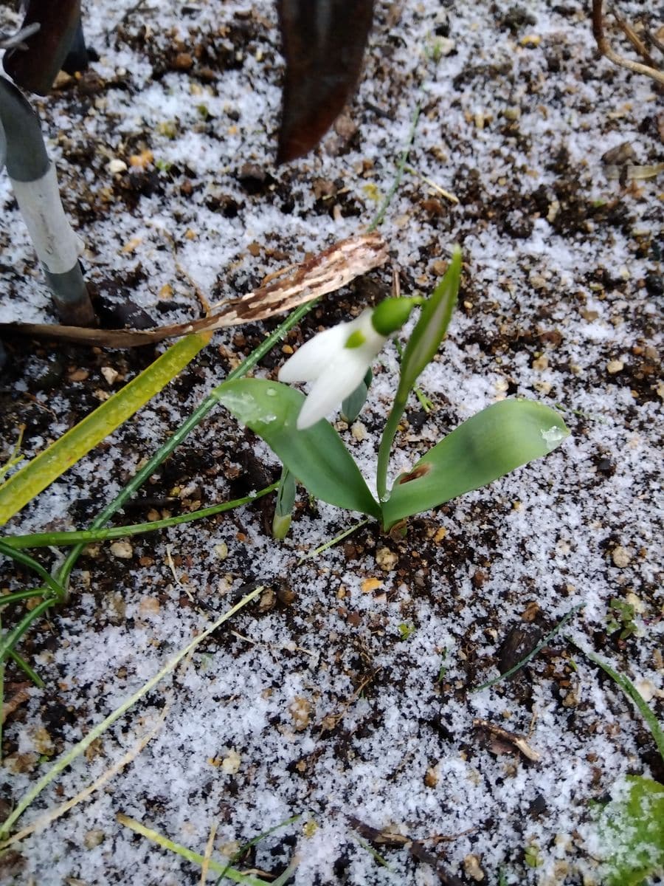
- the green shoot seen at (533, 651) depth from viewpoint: 24.3 cm
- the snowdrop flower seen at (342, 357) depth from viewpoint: 17.8 cm
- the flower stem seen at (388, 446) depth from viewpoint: 20.8 cm
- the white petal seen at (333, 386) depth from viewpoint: 17.8 cm
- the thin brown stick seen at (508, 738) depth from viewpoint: 23.6 cm
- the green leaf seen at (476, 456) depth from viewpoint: 21.2 cm
